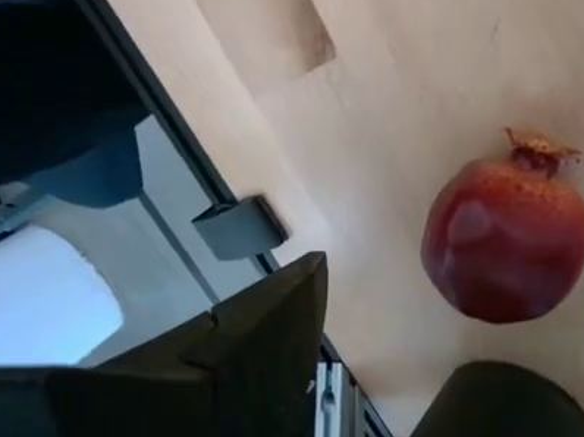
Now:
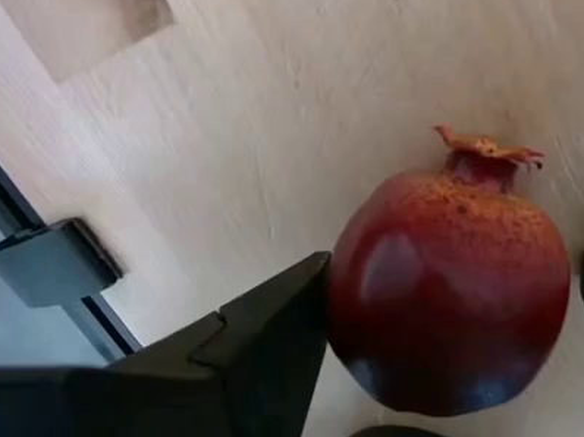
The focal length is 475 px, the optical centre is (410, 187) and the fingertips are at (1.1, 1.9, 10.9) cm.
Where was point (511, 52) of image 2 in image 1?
[575, 71]
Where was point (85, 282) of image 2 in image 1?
[261, 242]
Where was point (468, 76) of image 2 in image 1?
[544, 88]
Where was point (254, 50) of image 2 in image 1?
[391, 73]
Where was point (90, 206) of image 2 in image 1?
[269, 186]
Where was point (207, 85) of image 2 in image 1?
[356, 99]
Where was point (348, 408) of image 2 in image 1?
[455, 344]
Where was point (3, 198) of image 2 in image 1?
[208, 181]
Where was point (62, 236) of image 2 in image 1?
[248, 209]
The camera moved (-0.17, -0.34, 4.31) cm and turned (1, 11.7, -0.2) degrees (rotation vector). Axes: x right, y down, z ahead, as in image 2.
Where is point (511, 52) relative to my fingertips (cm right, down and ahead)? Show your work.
Same point in image 1: (575, 71)
Lens distortion: small
With the camera's turn undone = (575, 71) rotated by (-1, -11.7, 0.2) degrees = (472, 85)
Disparity in x = 472 − 511 = -39 px
Pixels from centre = 472 − 410 = 62 px
Depth = (focal length × move right − pixels from centre × move ahead) ÷ disparity = (475 × (-0.17) − 62 × 4.31) ÷ (-39) = (-80.75 − 267.22) ÷ (-39) = -347.97 ÷ (-39) = 8.9 cm
Right of the camera = (x − centre x) × depth ÷ focal length = (511 − 410) × 8.9 ÷ 475 = 1.9 cm
Down from the camera = (y − centre y) × depth ÷ focal length = (52 − 187) × 8.9 ÷ 475 = -2.5 cm
Offset = (right, down, depth) − fingertips = (1.9, -2.5, 8.9) − (1.1, 1.9, 10.9) = (0.8, -4.4, -2.0) cm
Between the fingers? no
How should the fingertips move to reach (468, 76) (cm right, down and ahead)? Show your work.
Same point in image 1: (544, 88)
Lens distortion: small
With the camera's turn undone = (544, 88) rotated by (-1, -11.7, 0.2) degrees = (444, 100)
Disparity in x = 444 − 468 = -24 px
Pixels from centre = 444 − 410 = 34 px
Depth = (focal length × move right − pixels from centre × move ahead) ÷ disparity = (475 × (-0.17) − 34 × 4.31) ÷ (-24) = (-80.75 − 146.54) ÷ (-24) = -227.29 ÷ (-24) = 9.5 cm
Right of the camera = (x − centre x) × depth ÷ focal length = (468 − 410) × 9.5 ÷ 475 = 1.2 cm
Down from the camera = (y − centre y) × depth ÷ focal length = (76 − 187) × 9.5 ÷ 475 = -2.2 cm
Offset = (right, down, depth) − fingertips = (1.2, -2.2, 9.5) − (1.1, 1.9, 10.9) = (0.1, -4.1, -1.4) cm
Between the fingers? no
